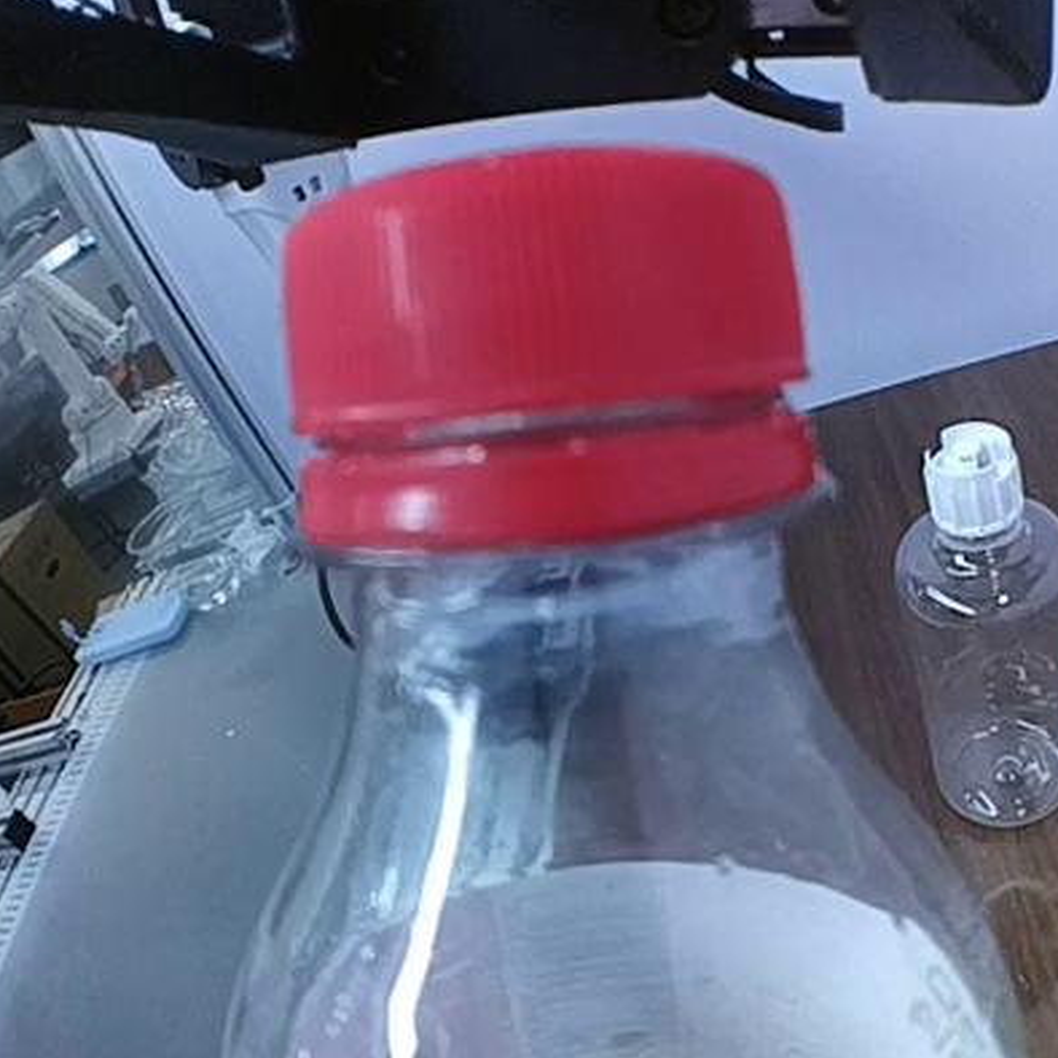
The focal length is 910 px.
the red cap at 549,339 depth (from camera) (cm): 5.0
